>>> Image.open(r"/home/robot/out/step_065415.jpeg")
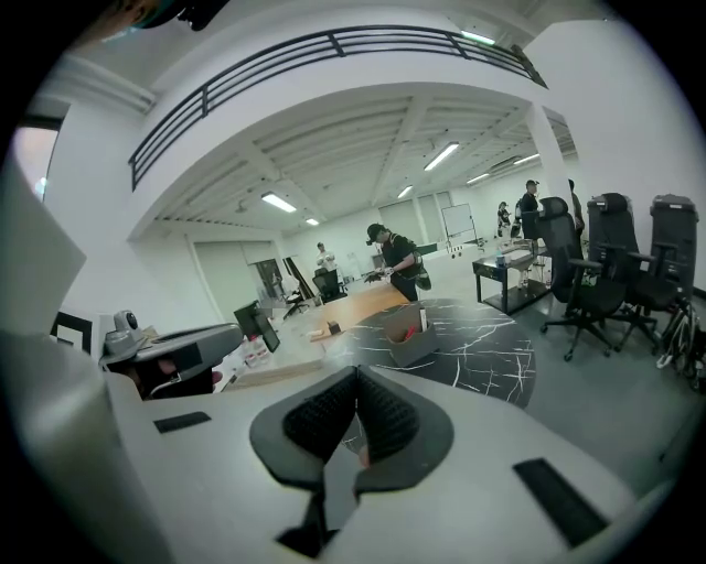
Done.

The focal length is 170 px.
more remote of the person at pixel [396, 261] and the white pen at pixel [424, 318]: the person
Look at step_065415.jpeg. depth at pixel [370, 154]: 8 ft
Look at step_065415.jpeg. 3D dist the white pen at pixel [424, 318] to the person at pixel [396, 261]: 5 ft
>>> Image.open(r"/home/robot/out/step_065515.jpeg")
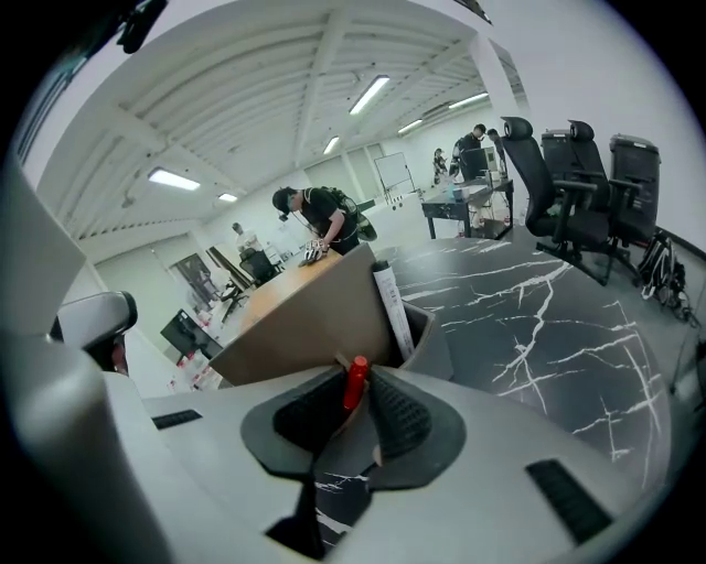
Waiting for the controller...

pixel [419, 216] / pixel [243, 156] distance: 14 ft
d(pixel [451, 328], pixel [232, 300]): 18 ft
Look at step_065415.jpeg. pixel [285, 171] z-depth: 7 ft
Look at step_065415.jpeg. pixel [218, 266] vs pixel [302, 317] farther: pixel [302, 317]
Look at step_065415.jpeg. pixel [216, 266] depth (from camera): 10 ft
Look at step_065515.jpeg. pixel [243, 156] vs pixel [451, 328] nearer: pixel [451, 328]
